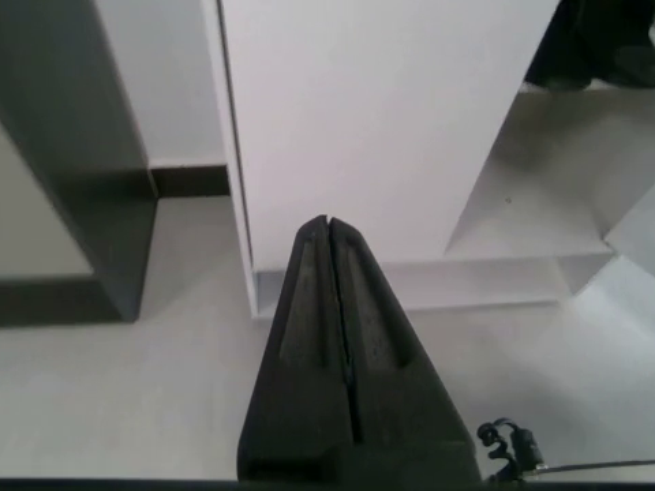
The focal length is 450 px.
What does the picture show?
A closed black gripper points toward a white cabinet with an open compartment holding something black, above a pale floor with a grey piece of furniture at the left.

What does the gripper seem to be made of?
It seems to be made of black plastic.

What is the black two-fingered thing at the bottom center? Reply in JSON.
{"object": "gripper"}

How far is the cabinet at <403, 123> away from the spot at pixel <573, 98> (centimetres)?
31.2

